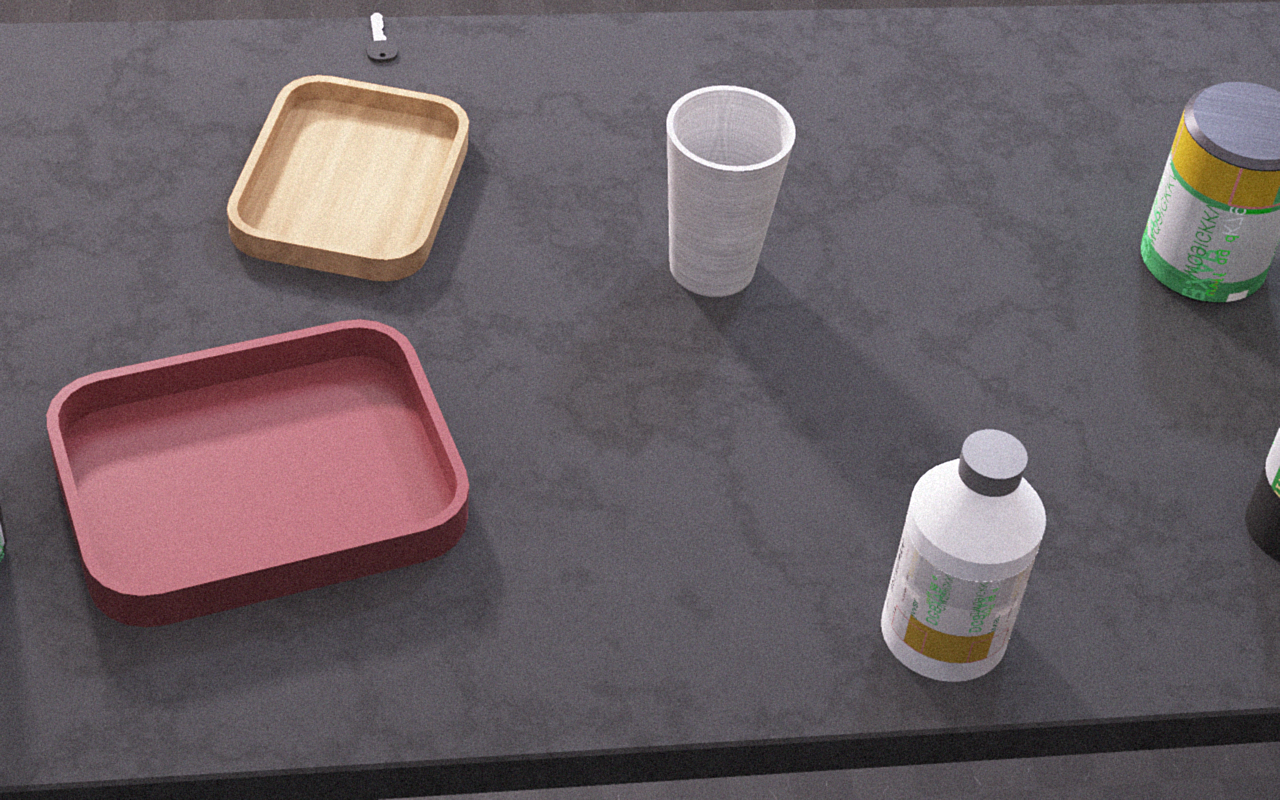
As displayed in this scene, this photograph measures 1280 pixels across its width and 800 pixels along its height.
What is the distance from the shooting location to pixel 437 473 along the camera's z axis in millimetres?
1186

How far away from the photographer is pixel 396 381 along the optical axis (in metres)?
1.228

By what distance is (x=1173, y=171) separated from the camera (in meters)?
1.284

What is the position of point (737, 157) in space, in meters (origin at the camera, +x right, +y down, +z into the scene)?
(0.055, -0.136, 1.284)

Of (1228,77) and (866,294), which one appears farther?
(1228,77)

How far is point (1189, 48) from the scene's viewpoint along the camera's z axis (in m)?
1.484

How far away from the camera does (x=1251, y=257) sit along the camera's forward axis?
4.242 ft

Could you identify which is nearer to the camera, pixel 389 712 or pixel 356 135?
pixel 389 712

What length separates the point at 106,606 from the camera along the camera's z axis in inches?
43.55

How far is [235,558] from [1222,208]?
0.570 meters

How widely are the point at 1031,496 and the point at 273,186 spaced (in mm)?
500

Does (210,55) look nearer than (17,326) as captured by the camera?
No

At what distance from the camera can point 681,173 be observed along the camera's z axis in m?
1.231

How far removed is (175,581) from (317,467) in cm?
11.4

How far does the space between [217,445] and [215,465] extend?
0.045 ft

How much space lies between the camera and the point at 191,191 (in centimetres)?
132.1

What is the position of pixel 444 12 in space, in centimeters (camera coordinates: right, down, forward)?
(-25.0, -49.6, 292.9)
